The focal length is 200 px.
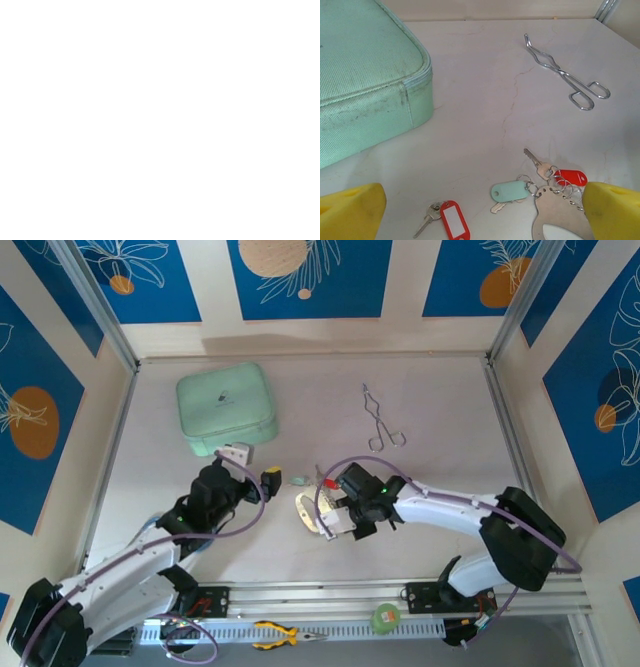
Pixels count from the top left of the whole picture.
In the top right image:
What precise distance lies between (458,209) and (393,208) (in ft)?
0.232

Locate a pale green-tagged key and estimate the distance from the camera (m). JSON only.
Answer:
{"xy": [510, 192], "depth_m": 0.245}

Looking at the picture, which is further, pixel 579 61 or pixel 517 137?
pixel 579 61

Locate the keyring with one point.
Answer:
(560, 215)

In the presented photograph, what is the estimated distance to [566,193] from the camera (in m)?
0.256

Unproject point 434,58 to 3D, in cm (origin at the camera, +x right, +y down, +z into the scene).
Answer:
(-9.2, -12.3, 39.3)

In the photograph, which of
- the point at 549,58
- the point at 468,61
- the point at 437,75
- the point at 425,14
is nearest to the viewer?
the point at 437,75

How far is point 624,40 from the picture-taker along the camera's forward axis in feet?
2.013

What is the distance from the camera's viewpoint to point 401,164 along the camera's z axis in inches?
9.62

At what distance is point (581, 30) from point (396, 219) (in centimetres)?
68.7

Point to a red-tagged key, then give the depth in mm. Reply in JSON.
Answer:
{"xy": [570, 177], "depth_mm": 270}

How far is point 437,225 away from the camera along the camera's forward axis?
0.686ft

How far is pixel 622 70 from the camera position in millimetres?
488

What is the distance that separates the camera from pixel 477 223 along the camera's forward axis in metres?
0.217

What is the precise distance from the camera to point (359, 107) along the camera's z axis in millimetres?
196

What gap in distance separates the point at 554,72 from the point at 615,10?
19.82 inches

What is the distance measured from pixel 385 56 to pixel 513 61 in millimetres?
277

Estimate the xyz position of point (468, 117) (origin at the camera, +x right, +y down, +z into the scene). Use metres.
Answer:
(-0.019, -0.004, 0.311)

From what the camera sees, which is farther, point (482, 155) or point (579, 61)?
point (579, 61)

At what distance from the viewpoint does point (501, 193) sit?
24.3 centimetres
